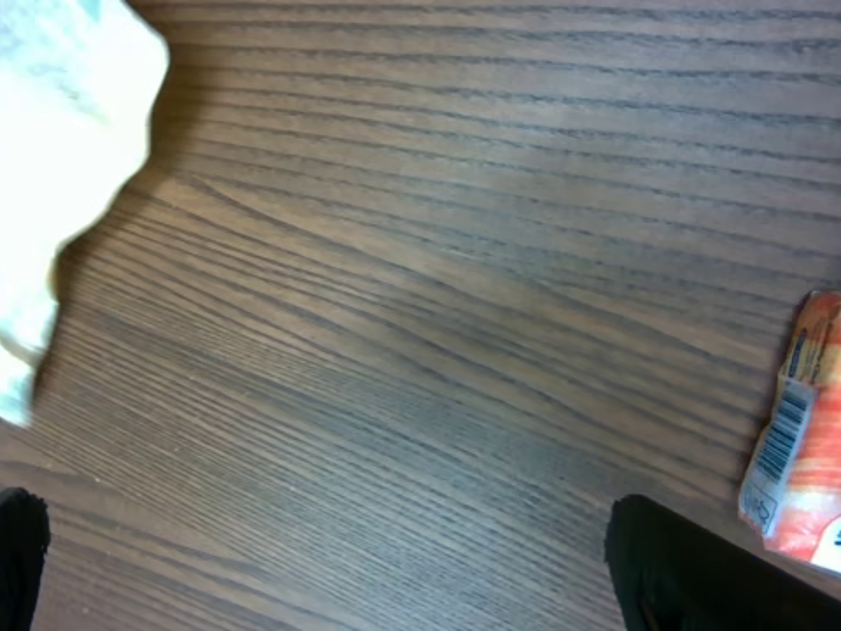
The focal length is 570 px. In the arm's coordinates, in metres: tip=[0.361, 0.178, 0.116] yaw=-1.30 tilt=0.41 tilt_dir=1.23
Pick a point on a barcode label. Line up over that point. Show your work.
Barcode label: pixel (766, 484)
Spot straight below the gripper: (453, 346)
Gap right in the image ≈ 0.096 m
Gap up in the image ≈ -0.028 m
Image right, in the arm's axes = (cos(yaw), sin(yaw)) = (cos(-1.30), sin(-1.30)) = (0.267, -0.964)
Image up, in the arm's axes = (-sin(yaw), cos(yaw)) = (0.964, 0.267)
Move = gap right × image right + gap up × image up = 0.096 × (0.267, -0.964) + (-0.028) × (0.964, 0.267) = (-0.001, -0.100) m
Target = tip + move = (0.361, 0.178) + (-0.001, -0.100) = (0.360, 0.078) m
Distance to move = √((-0.001)² + (-0.100)²) = 0.100 m
Already lined up (within 0.02 m)? 0.100 ≥ 0.02, so no
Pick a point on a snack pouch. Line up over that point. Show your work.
Snack pouch: pixel (820, 489)
Spot straight below the gripper: (453, 346)
Gap right in the image ≈ 0.104 m
Gap up in the image ≈ -0.023 m
Image right, in the arm's axes = (cos(yaw), sin(yaw)) = (cos(-1.30), sin(-1.30)) = (0.267, -0.964)
Image up, in the arm's axes = (-sin(yaw), cos(yaw)) = (0.964, 0.267)
Move = gap right × image right + gap up × image up = 0.104 × (0.267, -0.964) + (-0.023) × (0.964, 0.267) = (0.006, -0.106) m
Target = tip + move = (0.361, 0.178) + (0.006, -0.106) = (0.367, 0.072) m
Distance to move = √(0.006² + (-0.106)²) = 0.106 m
Already lined up (within 0.02 m)? 0.106 ≥ 0.02, so no
